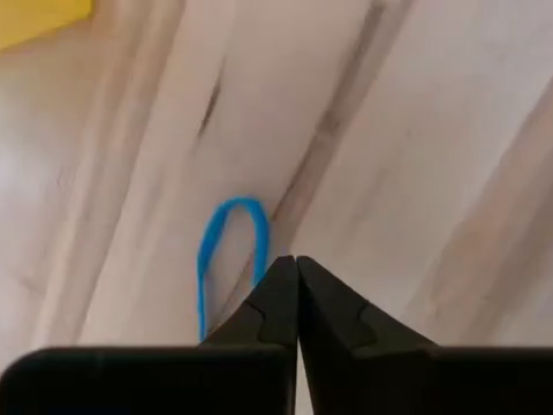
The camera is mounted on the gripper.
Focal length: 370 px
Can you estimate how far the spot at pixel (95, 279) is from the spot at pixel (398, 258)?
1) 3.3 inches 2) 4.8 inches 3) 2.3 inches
2

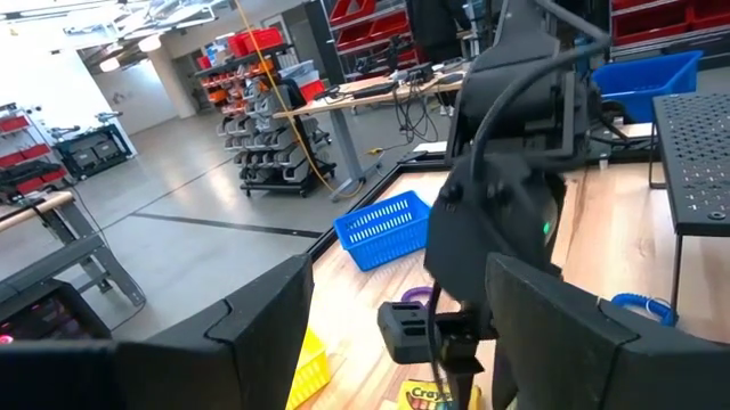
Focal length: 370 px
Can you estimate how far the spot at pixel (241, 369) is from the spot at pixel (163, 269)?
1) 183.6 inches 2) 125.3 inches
2

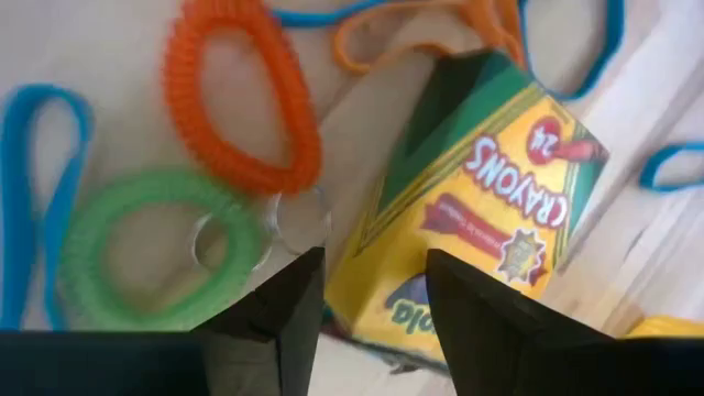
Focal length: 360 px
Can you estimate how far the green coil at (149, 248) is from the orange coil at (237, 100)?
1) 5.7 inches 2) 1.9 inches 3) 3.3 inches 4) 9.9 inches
2

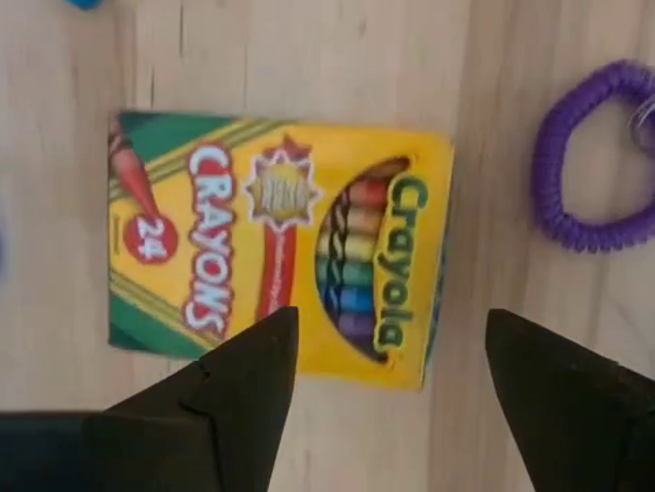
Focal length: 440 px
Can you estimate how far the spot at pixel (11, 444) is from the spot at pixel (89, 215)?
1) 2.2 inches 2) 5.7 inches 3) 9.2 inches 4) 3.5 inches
2

